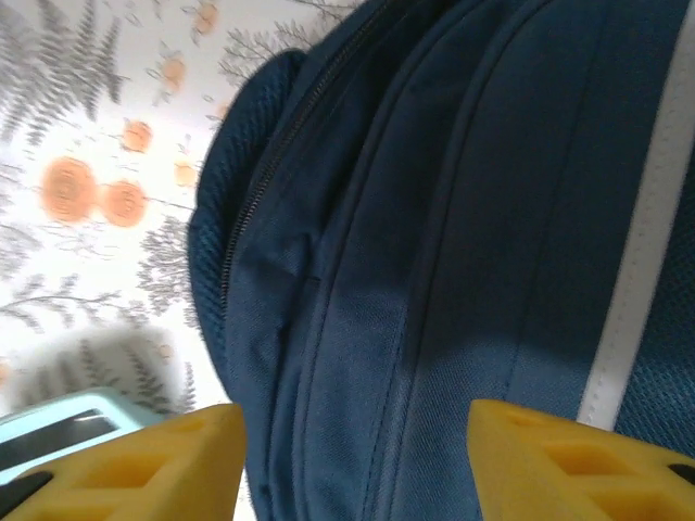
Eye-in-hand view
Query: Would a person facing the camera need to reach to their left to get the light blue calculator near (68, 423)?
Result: no
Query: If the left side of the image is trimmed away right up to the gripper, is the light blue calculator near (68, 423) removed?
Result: yes
